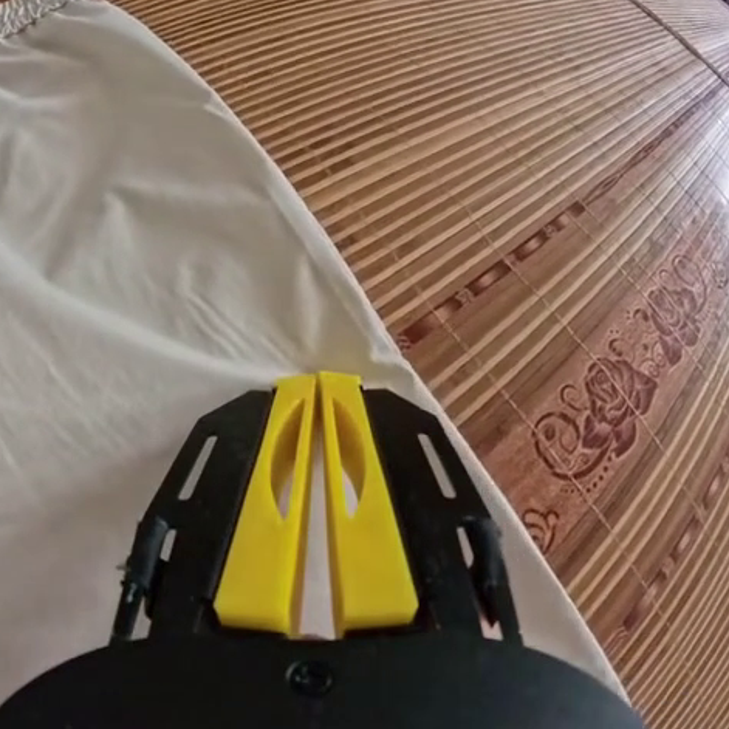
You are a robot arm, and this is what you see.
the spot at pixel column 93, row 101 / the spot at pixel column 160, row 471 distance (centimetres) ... 19.2
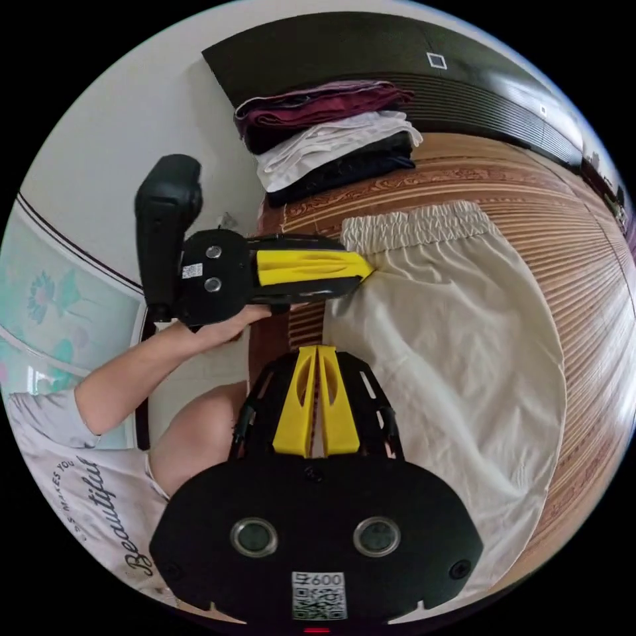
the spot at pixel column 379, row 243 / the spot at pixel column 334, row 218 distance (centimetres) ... 9.4
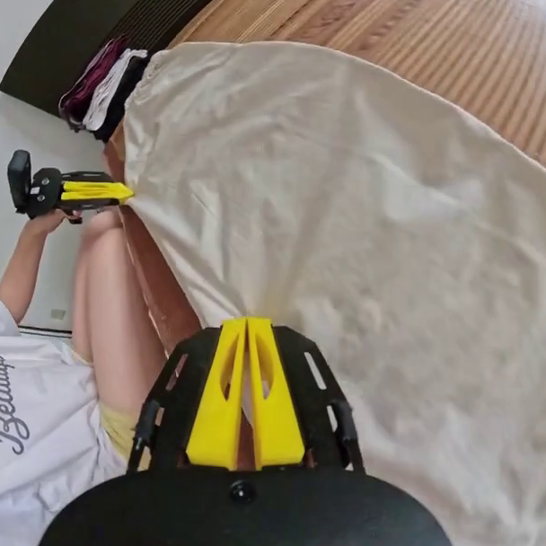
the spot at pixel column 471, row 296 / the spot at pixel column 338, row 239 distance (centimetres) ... 7.7
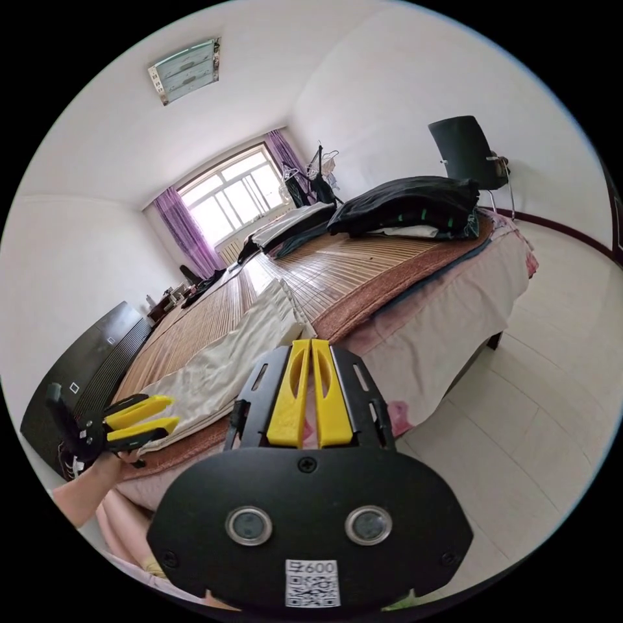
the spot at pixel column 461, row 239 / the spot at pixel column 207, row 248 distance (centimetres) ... 421.1
